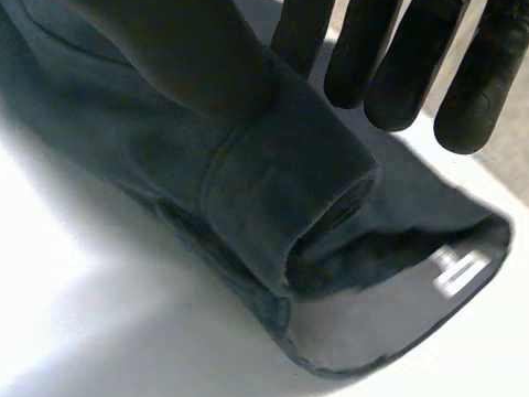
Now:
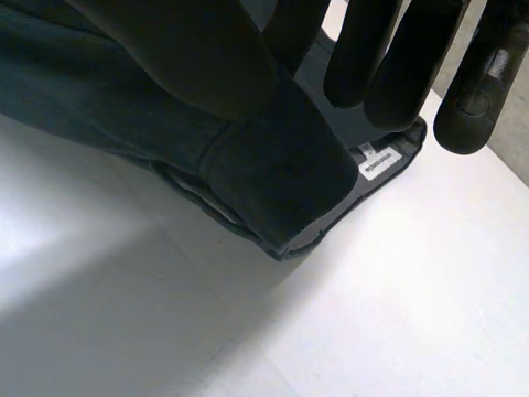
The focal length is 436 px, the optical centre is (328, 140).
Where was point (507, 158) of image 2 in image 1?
out of view
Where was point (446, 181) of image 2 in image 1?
out of view
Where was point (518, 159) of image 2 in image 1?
out of view
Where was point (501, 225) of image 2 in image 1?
out of view
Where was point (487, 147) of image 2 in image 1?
out of view
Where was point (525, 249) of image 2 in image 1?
out of view
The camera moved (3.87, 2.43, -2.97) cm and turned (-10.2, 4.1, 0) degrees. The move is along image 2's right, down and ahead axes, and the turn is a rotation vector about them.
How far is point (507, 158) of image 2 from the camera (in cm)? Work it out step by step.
In image 1: out of view, so can't triangulate
Depth by eye ~ 66.5 cm
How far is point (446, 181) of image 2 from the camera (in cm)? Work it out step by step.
In image 1: out of view, so can't triangulate
Depth by eye ~ 51.0 cm
